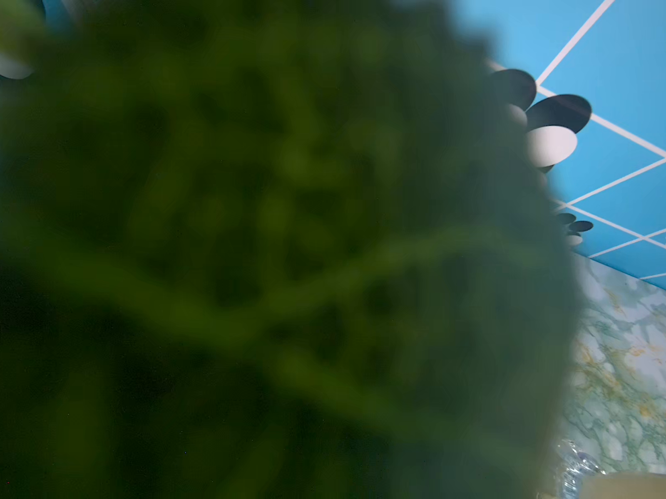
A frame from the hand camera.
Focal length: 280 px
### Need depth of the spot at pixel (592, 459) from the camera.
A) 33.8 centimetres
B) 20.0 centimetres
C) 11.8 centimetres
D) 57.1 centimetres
A) 33.8 centimetres

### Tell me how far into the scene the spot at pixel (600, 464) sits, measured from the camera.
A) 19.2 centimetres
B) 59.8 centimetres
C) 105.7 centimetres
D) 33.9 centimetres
D) 33.9 centimetres

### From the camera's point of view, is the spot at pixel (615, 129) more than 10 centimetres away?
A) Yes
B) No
A) Yes

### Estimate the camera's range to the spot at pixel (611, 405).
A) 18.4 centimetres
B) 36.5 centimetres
B) 36.5 centimetres

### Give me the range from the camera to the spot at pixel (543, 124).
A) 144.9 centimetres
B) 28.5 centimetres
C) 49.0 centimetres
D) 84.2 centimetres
B) 28.5 centimetres

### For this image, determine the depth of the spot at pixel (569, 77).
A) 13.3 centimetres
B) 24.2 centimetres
B) 24.2 centimetres

